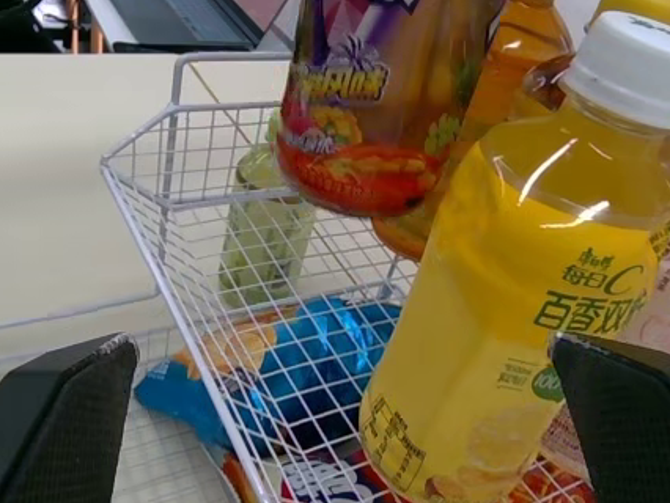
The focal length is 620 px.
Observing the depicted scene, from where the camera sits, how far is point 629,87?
0.14 meters

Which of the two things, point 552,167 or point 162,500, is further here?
point 162,500

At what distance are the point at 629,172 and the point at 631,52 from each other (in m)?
0.03

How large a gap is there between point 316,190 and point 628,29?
115 mm

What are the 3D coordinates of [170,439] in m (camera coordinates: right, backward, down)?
(-0.105, -0.378, 0.120)

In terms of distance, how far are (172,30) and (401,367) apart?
102.8 centimetres

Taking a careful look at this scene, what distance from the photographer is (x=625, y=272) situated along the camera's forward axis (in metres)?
0.15

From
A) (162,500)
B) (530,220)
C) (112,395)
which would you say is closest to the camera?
(112,395)

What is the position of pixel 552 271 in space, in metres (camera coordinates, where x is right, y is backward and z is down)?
(0.052, -0.149, 0.005)

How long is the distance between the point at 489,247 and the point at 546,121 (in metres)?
0.04

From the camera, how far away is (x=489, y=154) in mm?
161

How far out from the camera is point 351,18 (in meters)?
0.19

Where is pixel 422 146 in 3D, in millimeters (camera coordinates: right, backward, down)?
(30, -220, -36)

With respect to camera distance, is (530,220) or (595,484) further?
(530,220)

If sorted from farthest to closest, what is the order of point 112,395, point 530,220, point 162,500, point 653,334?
point 162,500 → point 653,334 → point 530,220 → point 112,395

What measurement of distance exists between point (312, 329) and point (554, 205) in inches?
9.03

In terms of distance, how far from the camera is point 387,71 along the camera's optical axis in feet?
0.66

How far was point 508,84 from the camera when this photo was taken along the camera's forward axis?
25.6 cm

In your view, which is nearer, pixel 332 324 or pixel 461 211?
pixel 461 211

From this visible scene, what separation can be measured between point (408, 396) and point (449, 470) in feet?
0.09

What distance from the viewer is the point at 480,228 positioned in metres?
0.16

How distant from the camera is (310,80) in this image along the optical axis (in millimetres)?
211

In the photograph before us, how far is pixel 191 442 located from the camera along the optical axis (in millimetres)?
380
